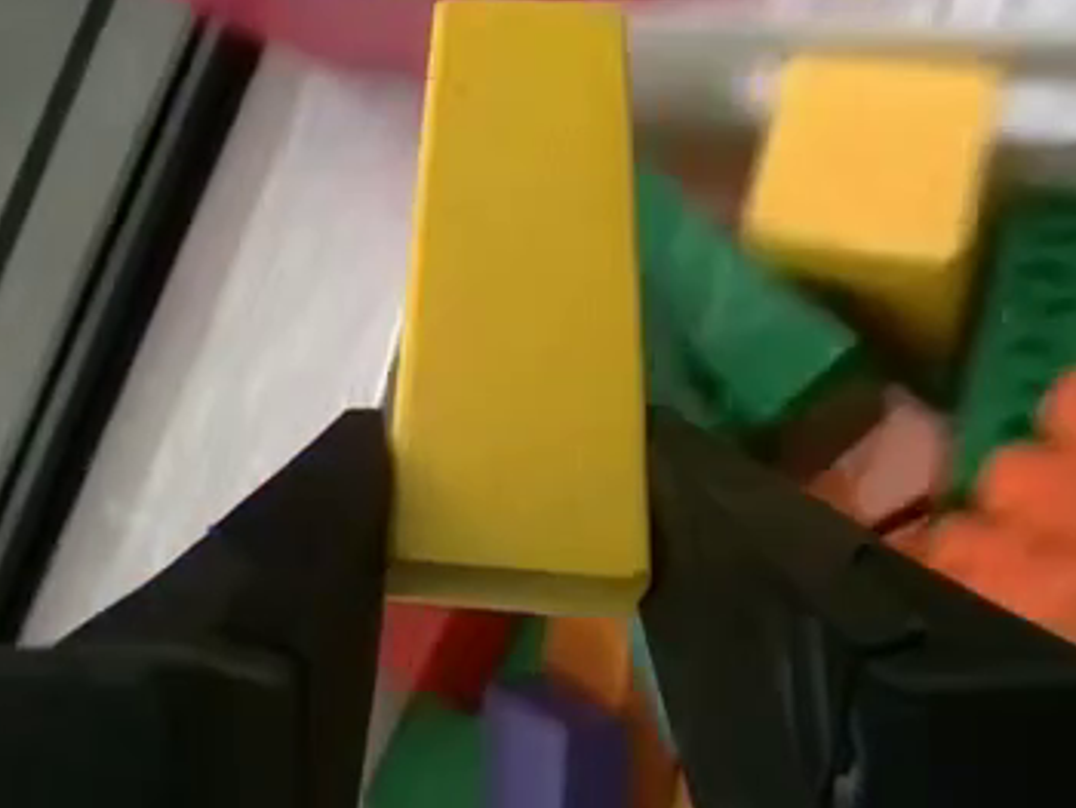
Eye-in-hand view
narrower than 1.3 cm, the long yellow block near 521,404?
No
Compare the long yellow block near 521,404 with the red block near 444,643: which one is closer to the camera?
The long yellow block
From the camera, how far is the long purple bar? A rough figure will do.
16 cm
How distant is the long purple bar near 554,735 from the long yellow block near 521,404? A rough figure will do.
9 cm
